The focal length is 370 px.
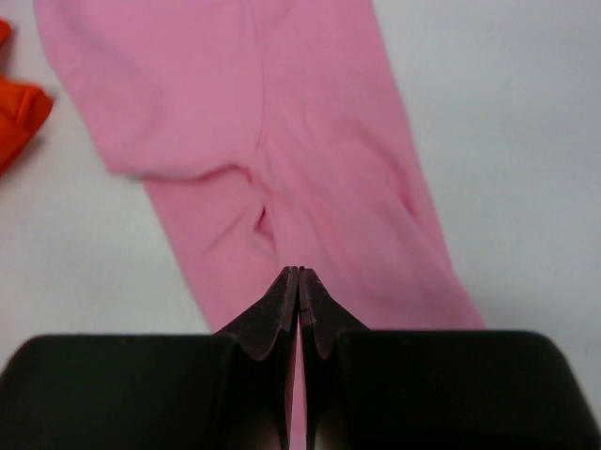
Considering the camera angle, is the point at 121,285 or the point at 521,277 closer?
the point at 521,277

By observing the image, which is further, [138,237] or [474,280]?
[138,237]

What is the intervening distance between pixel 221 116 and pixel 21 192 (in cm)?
18.5

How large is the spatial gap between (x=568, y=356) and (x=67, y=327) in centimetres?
38.7

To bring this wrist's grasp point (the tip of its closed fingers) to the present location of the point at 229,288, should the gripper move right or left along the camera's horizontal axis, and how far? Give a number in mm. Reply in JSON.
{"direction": "left", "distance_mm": 53}

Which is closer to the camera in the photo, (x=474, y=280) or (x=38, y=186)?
(x=474, y=280)

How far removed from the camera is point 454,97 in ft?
0.949

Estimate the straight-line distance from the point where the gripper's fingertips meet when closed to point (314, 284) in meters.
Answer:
0.030

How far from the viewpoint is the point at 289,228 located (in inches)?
11.32

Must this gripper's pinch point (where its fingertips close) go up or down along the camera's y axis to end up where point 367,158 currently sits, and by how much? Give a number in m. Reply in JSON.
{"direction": "up", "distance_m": 0.071}

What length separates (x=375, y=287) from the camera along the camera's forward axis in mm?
278

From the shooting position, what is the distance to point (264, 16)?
0.302m

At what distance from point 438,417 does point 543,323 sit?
0.299 m

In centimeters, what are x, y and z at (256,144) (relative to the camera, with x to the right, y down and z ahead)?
(-3.2, -6.3, 29.5)

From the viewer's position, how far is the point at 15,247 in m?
0.310

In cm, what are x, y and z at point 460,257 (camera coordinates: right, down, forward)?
(12.2, 2.5, 27.6)

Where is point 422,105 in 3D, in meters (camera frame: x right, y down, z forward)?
(0.099, -0.093, 0.291)

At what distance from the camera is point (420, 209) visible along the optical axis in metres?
0.278

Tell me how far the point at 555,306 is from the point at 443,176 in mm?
124

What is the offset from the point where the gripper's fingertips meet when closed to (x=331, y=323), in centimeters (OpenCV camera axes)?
(0.8, 0.3, -6.3)

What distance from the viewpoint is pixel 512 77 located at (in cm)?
28.7

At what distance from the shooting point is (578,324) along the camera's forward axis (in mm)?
266

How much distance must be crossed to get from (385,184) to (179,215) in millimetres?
164

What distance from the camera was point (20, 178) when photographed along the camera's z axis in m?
0.314

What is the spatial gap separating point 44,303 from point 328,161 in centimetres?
26.1
